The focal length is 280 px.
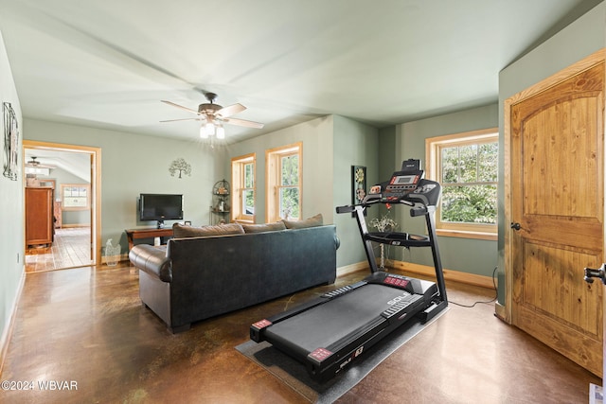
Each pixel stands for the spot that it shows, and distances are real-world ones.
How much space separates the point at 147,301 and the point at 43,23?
2.63 meters

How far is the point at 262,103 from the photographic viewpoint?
3998mm

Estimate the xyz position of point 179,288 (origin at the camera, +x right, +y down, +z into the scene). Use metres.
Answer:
(-1.14, 0.79, 2.60)

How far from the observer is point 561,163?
2.27m

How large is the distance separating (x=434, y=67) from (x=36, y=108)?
5.44 metres

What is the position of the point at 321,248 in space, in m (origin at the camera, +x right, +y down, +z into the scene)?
(0.25, 0.64, 3.89)

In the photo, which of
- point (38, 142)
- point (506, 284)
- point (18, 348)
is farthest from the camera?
point (38, 142)

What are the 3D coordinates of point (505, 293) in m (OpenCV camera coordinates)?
(2.07, 0.94, 2.89)

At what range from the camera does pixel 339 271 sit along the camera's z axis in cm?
459

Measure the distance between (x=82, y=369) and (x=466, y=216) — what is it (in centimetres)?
483

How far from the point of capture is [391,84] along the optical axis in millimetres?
3336

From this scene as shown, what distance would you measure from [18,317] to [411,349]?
387 cm

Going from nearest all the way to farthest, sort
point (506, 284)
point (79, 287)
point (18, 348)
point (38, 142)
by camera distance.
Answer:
1. point (18, 348)
2. point (506, 284)
3. point (79, 287)
4. point (38, 142)

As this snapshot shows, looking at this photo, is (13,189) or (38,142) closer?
(13,189)

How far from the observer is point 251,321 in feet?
9.43

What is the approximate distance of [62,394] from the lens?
178 centimetres

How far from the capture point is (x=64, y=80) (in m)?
3.22

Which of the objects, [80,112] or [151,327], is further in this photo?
[80,112]

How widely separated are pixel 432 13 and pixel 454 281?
3.63m

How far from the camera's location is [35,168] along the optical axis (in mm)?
10242

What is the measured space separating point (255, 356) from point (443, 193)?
3.84m

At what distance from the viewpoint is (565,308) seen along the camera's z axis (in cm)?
224
